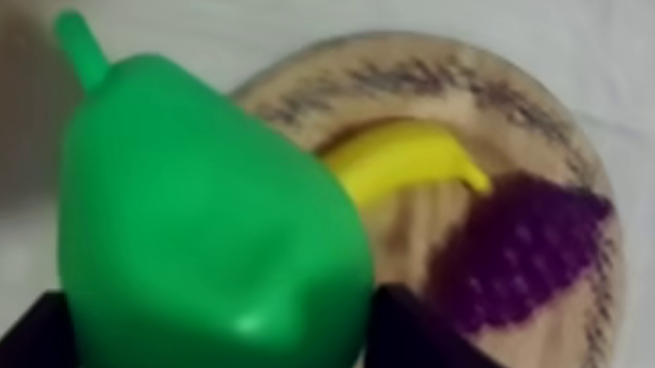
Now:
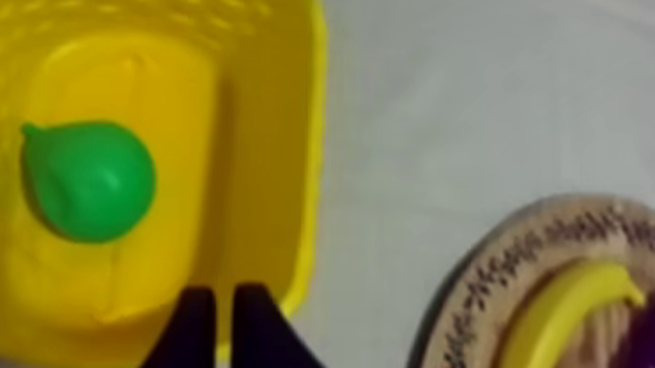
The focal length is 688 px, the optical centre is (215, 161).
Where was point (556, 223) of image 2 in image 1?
[366, 68]
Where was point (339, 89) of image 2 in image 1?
out of view
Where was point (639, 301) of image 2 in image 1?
[481, 186]
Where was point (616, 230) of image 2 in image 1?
[460, 89]
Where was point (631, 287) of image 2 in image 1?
[467, 166]
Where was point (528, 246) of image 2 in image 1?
[319, 93]
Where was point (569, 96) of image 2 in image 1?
out of view
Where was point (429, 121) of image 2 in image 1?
out of view
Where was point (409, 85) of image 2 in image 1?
out of view
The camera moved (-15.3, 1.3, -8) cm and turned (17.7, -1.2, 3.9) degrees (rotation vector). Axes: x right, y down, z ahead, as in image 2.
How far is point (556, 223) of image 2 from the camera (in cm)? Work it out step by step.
In image 1: (366, 68)
Lens distortion: too large to triangulate
Depth ≈ 45.1 cm
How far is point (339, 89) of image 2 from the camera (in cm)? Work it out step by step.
In image 1: out of view, so can't triangulate
Depth ≈ 47.0 cm
